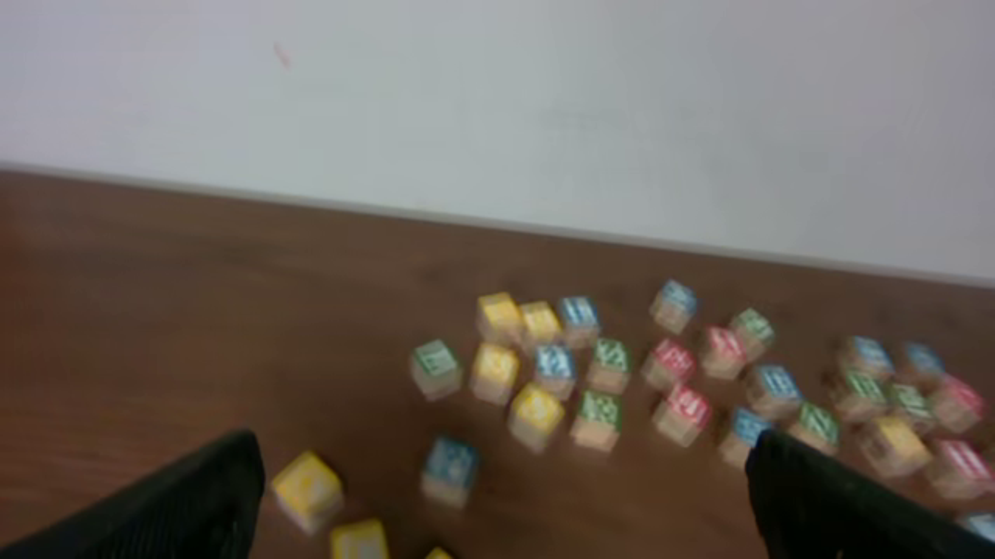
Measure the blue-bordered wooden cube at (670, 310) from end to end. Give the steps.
True span ≈ 4.7 cm
Endpoints: (661, 325), (686, 287)
Span in pixels = √((686 − 661)² + (325 − 287)²) = 45 px
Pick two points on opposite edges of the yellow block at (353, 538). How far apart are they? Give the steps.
True span ≈ 3.2 cm
Endpoints: (331, 538), (384, 538)
Span in pixels = 384 − 331 = 53 px
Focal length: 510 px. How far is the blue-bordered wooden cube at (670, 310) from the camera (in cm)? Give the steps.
Depth = focal length × true span ÷ span in pixels = 510 × 4.7 ÷ 45 = 53.3 cm
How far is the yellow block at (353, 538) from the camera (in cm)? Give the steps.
Depth = focal length × true span ÷ span in pixels = 510 × 3.2 ÷ 53 = 30.8 cm
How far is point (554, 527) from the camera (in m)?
0.36
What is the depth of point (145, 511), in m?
0.07
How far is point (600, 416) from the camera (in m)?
0.40
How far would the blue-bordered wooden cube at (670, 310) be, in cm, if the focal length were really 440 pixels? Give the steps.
Depth = focal length × true span ÷ span in pixels = 440 × 4.7 ÷ 45 = 46.0 cm
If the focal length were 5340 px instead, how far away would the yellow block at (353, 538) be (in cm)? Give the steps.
Depth = focal length × true span ÷ span in pixels = 5340 × 3.2 ÷ 53 = 322.4 cm
